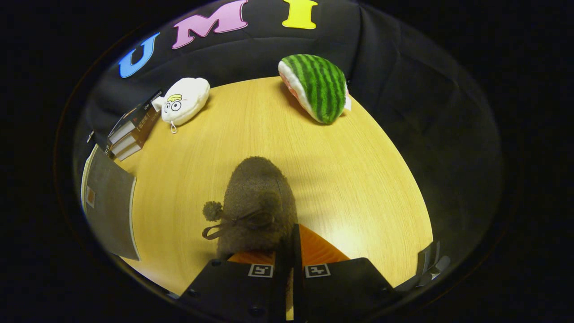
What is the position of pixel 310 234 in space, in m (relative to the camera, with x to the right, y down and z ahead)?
(0.018, 0.071, 0.121)

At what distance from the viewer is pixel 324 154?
26.1 centimetres

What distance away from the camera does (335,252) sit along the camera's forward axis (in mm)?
86

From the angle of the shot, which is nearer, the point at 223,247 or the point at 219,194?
the point at 223,247

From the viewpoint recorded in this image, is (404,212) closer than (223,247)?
No

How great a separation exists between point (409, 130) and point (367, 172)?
53.6 cm

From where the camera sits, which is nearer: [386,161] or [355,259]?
[355,259]

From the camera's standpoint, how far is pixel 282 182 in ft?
0.52

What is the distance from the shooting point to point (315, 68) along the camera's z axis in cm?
24.4

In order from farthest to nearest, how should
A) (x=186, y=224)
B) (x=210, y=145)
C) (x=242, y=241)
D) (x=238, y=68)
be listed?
(x=238, y=68)
(x=210, y=145)
(x=186, y=224)
(x=242, y=241)

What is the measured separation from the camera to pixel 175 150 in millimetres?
275

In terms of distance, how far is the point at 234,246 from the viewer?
0.10 m

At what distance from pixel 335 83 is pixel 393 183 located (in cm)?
25.4

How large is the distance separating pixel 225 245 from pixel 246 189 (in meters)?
0.07

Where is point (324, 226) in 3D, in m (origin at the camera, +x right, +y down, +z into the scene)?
(0.047, 0.095, 0.186)

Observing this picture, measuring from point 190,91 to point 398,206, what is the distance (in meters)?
0.57

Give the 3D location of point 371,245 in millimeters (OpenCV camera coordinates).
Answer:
(117, 130, 160)

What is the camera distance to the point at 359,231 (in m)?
0.18

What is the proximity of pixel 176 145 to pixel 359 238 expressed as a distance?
43.9 centimetres

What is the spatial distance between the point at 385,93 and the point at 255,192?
80.6cm

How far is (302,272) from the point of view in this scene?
0.06 metres

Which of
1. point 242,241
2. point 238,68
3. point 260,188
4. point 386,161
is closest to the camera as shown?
point 242,241

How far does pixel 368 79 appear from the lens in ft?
1.93
